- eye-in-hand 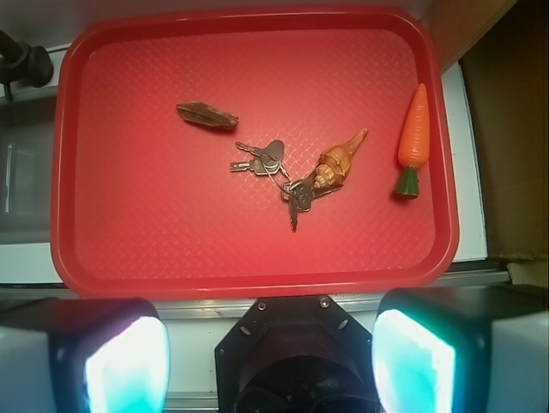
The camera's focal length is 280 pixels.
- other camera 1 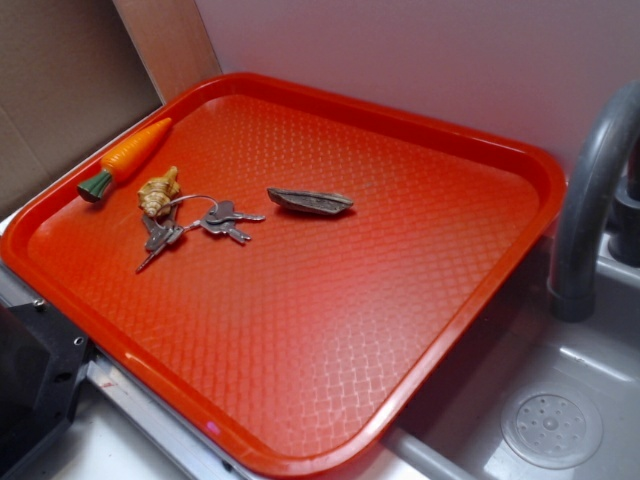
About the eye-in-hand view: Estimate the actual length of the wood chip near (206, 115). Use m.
about 0.070 m

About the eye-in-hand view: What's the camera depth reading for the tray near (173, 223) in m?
about 0.299 m

